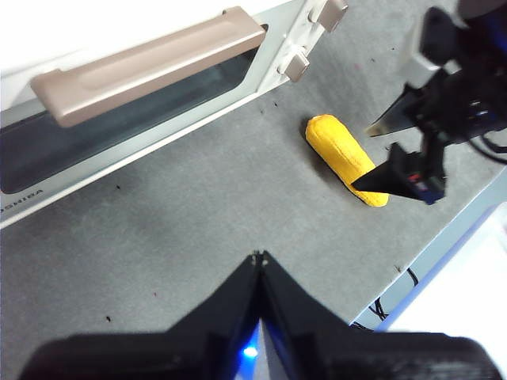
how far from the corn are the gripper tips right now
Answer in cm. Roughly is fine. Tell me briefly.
Something like 32 cm.

